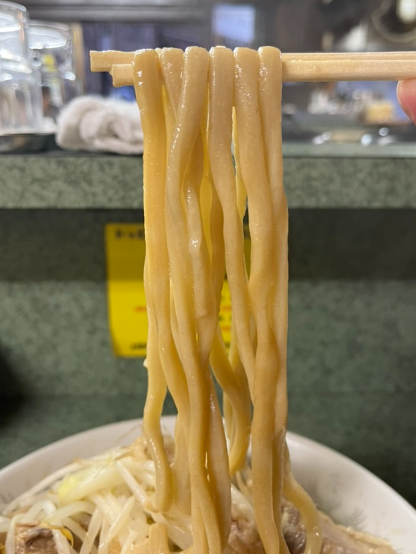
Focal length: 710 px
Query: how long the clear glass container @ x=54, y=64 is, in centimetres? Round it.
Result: I'd put the clear glass container @ x=54, y=64 at 11 centimetres.
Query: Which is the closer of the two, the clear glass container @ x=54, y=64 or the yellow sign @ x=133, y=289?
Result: The yellow sign, by the look of it.
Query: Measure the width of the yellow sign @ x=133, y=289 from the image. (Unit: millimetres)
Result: Close to 160 millimetres.
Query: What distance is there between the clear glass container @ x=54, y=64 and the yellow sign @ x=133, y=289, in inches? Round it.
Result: About 12 inches apart.
